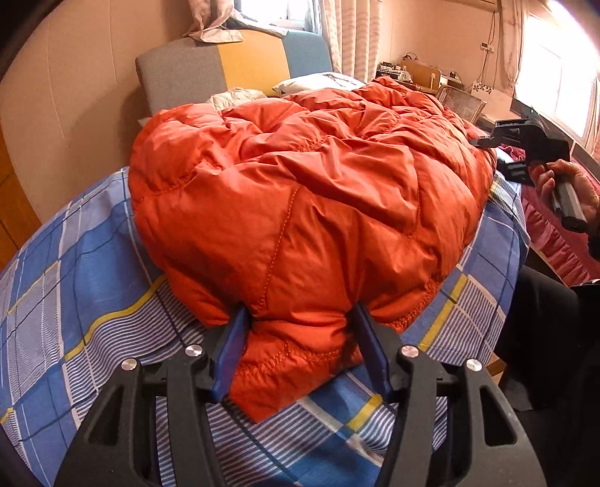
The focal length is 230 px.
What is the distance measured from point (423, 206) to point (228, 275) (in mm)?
102

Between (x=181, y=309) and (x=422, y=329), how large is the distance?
171mm

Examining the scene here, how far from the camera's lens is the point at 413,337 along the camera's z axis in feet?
0.441

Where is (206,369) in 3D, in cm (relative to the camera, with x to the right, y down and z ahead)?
(-3.3, 4.2, 7.0)

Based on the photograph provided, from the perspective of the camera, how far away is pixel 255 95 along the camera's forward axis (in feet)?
2.793

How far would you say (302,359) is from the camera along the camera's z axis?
0.320ft

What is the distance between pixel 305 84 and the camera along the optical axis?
80.8 cm

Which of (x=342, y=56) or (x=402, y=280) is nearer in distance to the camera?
(x=402, y=280)

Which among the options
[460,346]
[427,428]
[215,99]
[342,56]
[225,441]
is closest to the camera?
[427,428]

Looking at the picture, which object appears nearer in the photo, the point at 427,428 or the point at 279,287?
the point at 427,428

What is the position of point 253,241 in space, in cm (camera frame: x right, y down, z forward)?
(-1.9, -0.4, 9.8)

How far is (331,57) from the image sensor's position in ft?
3.668

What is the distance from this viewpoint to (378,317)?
0.112 m

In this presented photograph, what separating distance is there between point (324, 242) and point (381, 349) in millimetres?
51

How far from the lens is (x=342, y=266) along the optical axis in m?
0.104

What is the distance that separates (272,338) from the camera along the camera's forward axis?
102mm

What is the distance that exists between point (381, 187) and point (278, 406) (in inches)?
4.76

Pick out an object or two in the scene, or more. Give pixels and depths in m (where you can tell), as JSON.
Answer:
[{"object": "orange puffy jacket", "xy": [300, 195], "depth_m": 0.101}, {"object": "checked bed sheet", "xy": [75, 270]}, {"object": "padded headboard", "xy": [233, 63], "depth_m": 0.815}]
